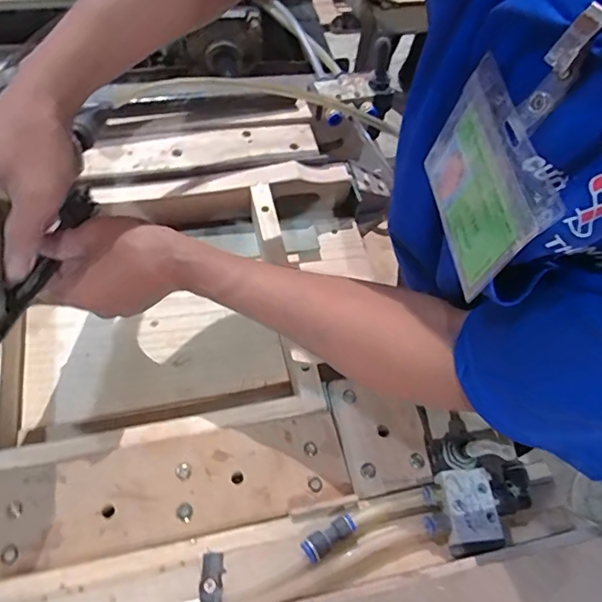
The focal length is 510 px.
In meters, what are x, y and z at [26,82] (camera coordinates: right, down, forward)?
(-0.187, -0.149, 0.349)

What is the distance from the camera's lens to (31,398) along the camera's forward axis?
482mm

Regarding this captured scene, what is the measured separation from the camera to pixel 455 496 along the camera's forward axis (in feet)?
1.241

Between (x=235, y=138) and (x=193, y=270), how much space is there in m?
0.277

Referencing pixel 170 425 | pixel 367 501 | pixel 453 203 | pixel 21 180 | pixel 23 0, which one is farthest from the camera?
pixel 23 0

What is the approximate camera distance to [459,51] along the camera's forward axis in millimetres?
280

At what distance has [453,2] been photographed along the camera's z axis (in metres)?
0.281

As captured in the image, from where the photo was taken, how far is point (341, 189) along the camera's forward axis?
612 millimetres

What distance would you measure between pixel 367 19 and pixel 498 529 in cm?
96.4

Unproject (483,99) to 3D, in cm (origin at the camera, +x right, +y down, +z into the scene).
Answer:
(9.2, -10.2, 25.8)

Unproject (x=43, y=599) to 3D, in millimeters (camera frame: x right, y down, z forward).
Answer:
(-172, 199, 341)

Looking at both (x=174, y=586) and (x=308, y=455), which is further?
(x=308, y=455)

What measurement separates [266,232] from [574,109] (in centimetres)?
36.6

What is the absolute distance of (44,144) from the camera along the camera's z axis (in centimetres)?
34.4

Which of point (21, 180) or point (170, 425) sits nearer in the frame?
point (21, 180)

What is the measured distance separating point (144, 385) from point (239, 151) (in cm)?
28.7

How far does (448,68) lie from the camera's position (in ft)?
0.962

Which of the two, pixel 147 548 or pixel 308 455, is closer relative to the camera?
pixel 147 548

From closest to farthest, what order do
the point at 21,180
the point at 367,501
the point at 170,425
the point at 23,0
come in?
the point at 21,180
the point at 367,501
the point at 170,425
the point at 23,0

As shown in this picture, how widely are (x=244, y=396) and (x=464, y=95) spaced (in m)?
0.334

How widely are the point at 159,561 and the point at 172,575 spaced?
0.048 ft

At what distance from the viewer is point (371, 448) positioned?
416 millimetres

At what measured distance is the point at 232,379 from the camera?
507 millimetres
